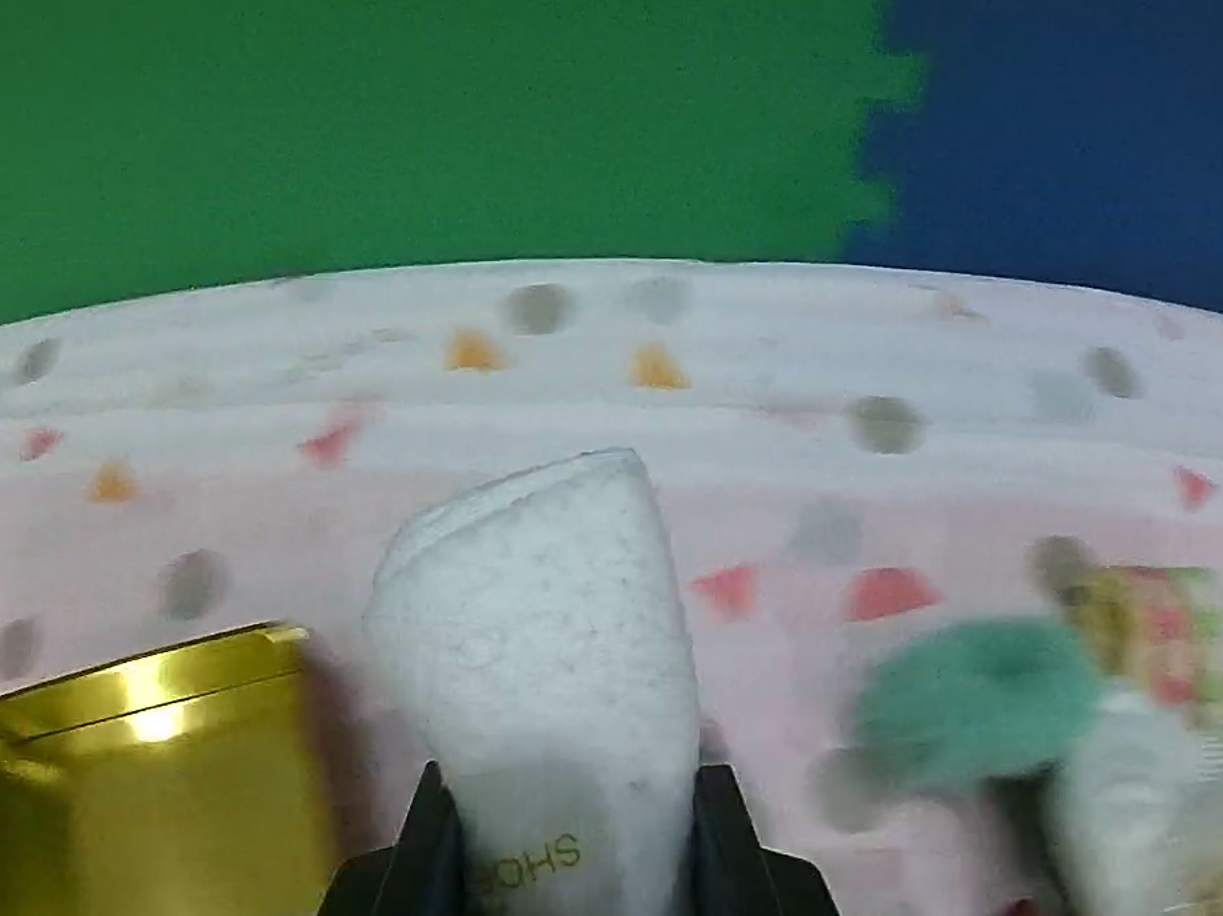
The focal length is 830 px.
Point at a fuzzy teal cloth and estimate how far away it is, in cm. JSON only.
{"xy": [990, 698], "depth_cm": 24.7}
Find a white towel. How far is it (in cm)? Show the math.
Position in the image: (529, 631)
Opposite edges: (453, 795), (699, 734)
Size in pixels = √((699 - 453)² + (795 - 734)²) = 253 px
Real size ≈ 3.5 cm
Depth = focal length · real size / size in pixels = 830 · 3.5 / 253 = 11.5 cm
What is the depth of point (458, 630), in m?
0.111
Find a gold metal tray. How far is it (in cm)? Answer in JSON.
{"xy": [142, 813], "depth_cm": 29.1}
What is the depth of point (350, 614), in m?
0.325
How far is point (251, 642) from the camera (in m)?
0.274
